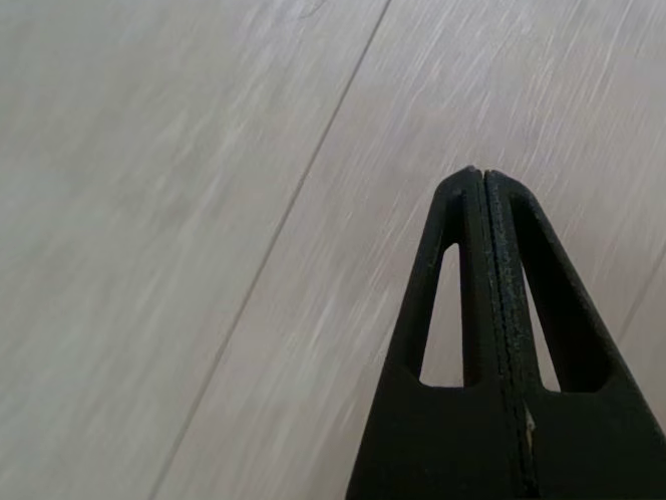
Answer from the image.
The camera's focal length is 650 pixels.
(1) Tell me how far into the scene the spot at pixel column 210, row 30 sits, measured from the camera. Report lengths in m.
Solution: 0.290 m
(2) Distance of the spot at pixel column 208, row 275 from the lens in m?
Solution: 0.316 m
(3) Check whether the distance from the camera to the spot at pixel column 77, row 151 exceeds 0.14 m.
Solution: yes
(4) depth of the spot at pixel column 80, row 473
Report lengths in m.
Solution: 0.342 m
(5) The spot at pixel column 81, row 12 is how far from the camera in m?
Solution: 0.291 m
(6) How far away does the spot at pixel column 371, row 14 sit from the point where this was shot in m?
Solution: 0.284 m
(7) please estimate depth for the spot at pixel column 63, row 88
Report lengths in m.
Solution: 0.299 m
